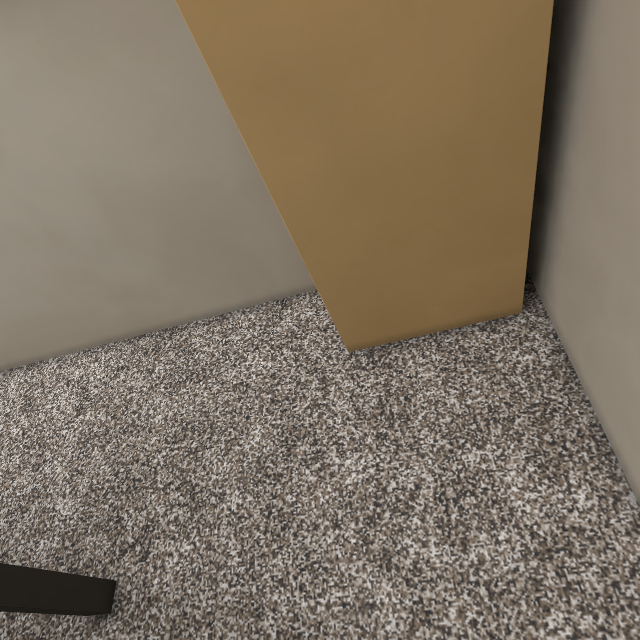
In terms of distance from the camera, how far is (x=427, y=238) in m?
0.819

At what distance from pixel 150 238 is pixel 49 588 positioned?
739 mm

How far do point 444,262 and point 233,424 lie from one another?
2.073ft

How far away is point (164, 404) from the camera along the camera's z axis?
47.12 inches

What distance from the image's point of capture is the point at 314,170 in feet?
2.252

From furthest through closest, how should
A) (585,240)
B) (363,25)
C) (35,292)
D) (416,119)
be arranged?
(35,292) > (585,240) > (416,119) > (363,25)

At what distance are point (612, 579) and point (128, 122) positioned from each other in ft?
3.807

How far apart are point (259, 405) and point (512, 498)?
1.947 feet

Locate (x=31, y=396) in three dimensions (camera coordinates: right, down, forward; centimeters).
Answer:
(-89.2, 23.7, 137.1)

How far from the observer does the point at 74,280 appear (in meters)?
1.165

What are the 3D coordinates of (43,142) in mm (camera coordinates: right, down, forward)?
(-535, -344, 858)

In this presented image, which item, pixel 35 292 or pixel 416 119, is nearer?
pixel 416 119

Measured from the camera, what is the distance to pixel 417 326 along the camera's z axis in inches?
41.12

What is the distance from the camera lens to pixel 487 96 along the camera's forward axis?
612mm

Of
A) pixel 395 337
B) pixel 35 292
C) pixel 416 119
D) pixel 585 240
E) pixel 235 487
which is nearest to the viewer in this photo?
pixel 416 119

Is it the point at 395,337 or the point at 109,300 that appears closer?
the point at 395,337

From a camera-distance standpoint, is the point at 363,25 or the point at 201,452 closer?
the point at 363,25

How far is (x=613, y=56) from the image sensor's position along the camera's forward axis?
0.523 m

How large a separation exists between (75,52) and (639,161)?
2.798 ft

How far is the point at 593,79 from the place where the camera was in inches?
22.77

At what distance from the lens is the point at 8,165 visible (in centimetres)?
89.1

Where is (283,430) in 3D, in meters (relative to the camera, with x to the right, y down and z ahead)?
(-0.086, 0.261, 1.046)

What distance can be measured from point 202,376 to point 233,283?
0.880ft
